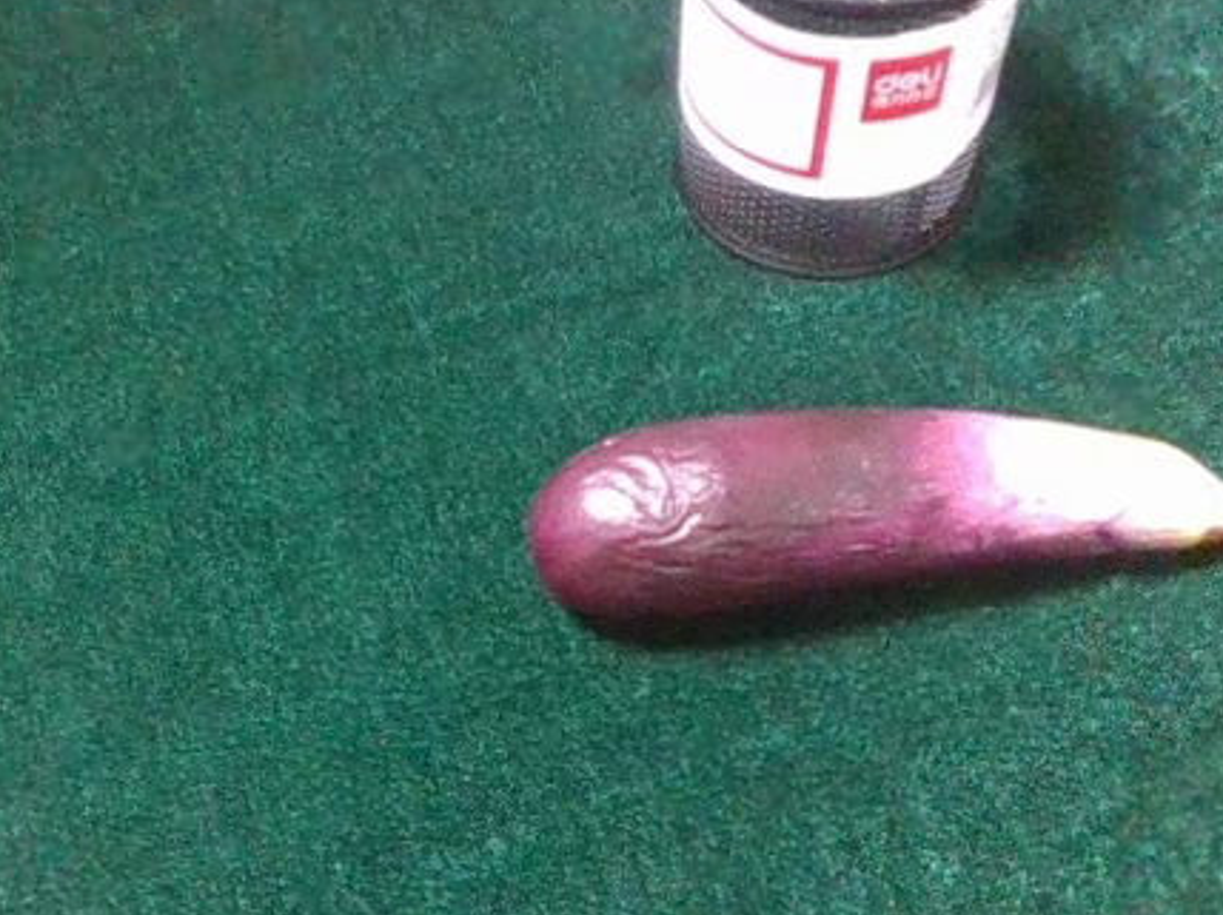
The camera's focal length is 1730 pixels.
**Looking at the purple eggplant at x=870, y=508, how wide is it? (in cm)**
About 4 centimeters

